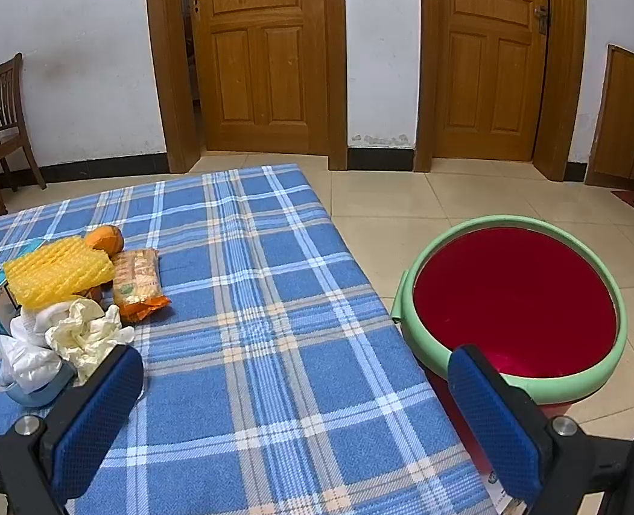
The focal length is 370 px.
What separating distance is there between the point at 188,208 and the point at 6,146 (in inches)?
81.47

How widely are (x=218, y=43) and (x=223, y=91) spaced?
297mm

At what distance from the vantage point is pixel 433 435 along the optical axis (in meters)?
0.188

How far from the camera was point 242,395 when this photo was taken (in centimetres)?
21.6

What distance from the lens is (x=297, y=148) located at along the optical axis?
2090mm

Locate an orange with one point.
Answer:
[106, 237]

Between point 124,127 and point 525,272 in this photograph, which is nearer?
point 525,272

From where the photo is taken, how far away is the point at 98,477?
0.160 m

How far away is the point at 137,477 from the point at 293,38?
2.019 metres

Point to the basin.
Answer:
(616, 347)

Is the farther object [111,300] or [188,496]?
[111,300]

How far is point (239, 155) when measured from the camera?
213.0 centimetres

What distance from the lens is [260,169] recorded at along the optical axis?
1.686 ft

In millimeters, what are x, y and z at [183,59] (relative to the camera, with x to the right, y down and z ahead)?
(-730, -1101, 1754)

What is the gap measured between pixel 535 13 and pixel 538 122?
0.691 meters

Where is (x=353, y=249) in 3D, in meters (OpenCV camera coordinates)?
(0.129, -0.026, 1.319)

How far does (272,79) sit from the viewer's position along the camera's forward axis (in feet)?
6.180

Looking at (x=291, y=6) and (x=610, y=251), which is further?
(x=291, y=6)

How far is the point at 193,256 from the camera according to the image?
340mm

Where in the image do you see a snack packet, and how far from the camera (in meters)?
[139,281], 0.276 meters
